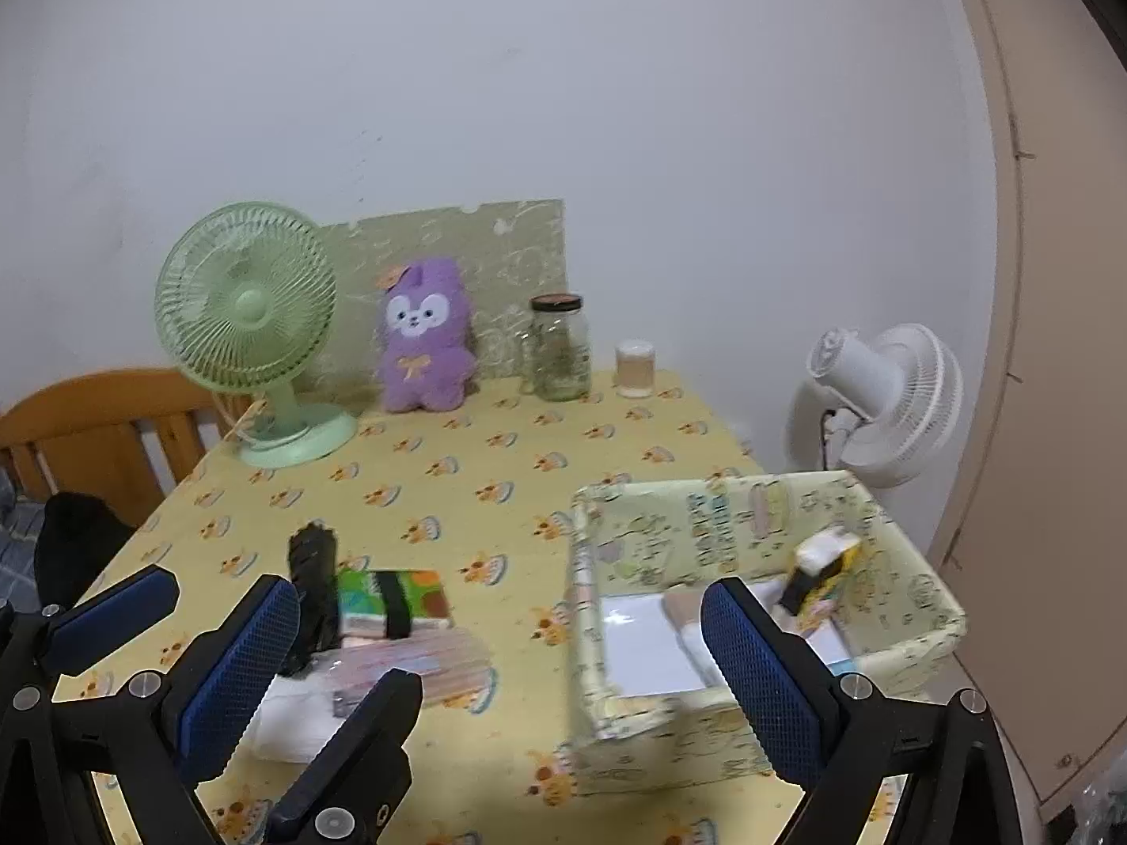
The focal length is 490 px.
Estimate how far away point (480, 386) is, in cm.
76.4
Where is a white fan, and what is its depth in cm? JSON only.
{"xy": [900, 384], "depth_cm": 57.7}
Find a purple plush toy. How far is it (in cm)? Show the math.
Pixel: (425, 363)
Opposite edges: (383, 334), (465, 334)
Span in pixels = 465 − 383 = 82 px
Physical span ≈ 11.7 cm
Distance = focal length × physical span / span in pixels = 490 × 11.7 / 82 = 69.9 cm
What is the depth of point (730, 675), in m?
0.09
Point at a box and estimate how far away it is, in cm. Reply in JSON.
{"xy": [641, 538], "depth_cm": 30.0}
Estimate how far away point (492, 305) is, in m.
0.74
